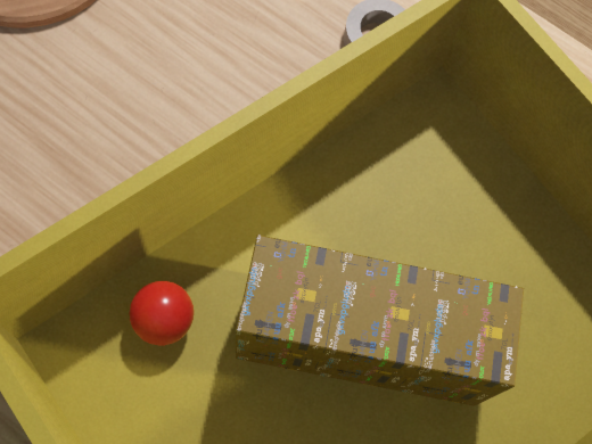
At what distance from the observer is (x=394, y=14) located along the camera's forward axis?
0.673 m

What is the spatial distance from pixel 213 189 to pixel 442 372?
0.644ft

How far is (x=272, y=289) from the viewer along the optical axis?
1.684 feet

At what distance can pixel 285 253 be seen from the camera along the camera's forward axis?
0.521 metres

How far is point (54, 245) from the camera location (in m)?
0.492

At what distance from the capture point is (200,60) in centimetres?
66.9

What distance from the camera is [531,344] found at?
23.96 inches

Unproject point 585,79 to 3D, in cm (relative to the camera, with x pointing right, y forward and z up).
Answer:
(18.8, 54.8, 9.3)

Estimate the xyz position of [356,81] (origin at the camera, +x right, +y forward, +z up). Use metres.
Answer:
(0.042, 0.581, 0.096)

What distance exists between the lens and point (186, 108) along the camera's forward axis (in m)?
0.655

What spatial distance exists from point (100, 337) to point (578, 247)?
353 mm

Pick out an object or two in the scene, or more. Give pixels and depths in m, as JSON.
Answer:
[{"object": "box", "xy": [379, 322], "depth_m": 0.511}, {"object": "ball", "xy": [161, 313], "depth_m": 0.556}]

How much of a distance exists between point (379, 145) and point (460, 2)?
12.6cm

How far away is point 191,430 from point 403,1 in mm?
379

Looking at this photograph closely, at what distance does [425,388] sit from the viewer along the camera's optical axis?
1.852 feet
